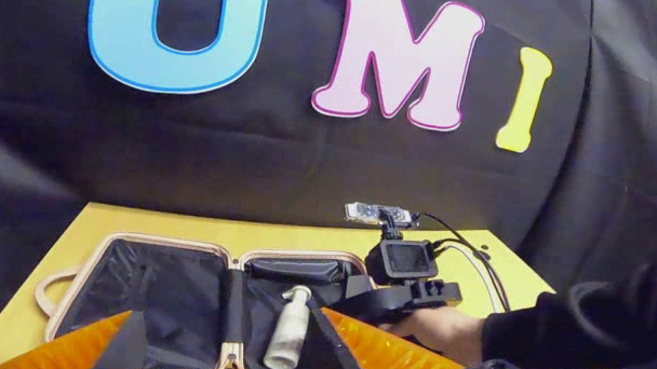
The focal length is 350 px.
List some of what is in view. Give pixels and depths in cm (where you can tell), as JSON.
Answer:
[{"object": "black sleeve", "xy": [575, 325]}, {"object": "small suitcase", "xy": [157, 247], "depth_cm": 52.1}, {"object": "white pump bottle", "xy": [289, 330]}]

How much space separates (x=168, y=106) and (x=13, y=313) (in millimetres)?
448

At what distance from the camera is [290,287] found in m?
0.553

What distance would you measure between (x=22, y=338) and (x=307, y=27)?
0.676 m

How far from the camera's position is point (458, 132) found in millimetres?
744

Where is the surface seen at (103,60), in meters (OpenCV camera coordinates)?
(-0.335, -0.217, 0.413)

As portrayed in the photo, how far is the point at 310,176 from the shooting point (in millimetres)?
672

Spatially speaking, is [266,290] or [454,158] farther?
[454,158]

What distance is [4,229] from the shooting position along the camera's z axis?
1.626 feet

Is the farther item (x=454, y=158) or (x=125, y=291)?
(x=454, y=158)

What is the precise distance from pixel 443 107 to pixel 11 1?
0.837 metres

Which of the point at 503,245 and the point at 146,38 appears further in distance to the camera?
the point at 503,245

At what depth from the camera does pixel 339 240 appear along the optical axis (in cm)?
79.2

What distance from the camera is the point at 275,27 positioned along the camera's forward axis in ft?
1.601

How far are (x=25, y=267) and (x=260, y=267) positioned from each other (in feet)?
1.620

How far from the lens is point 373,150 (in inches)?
27.15

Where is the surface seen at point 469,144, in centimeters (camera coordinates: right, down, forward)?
(34.4, -9.9, 77.8)

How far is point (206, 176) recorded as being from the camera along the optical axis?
60.0 centimetres
